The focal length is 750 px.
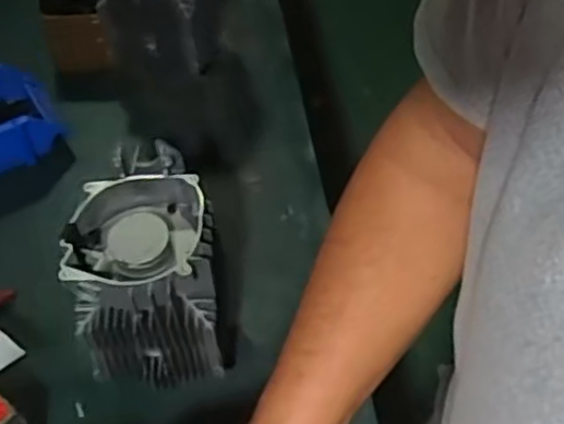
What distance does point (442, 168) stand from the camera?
0.41 metres

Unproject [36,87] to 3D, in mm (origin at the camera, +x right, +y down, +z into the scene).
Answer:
(-322, -162, 967)

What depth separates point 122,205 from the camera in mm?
668

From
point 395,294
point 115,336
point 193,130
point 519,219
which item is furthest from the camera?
point 193,130

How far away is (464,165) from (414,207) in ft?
0.12

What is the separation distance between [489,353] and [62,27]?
2.630 ft

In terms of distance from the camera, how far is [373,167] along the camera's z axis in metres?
0.42

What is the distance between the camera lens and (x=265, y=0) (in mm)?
1133

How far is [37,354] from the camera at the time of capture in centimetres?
78.7

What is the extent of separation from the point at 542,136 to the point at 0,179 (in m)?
0.80

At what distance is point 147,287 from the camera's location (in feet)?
1.94

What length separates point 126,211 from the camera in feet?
2.20

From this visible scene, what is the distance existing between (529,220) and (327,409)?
0.679ft

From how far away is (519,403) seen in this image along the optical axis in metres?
0.28

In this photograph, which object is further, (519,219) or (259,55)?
(259,55)

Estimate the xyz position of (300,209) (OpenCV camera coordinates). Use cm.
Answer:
(2.2, -0.4, 89.4)

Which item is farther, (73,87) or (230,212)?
(73,87)

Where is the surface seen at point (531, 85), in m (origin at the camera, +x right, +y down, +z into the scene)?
(0.091, -0.046, 0.272)

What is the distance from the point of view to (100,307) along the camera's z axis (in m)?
0.62

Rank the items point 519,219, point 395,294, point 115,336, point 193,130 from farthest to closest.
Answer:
point 193,130 → point 115,336 → point 395,294 → point 519,219

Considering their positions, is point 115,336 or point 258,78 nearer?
point 115,336

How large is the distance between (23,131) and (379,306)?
0.61 meters

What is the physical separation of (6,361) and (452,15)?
0.52 metres
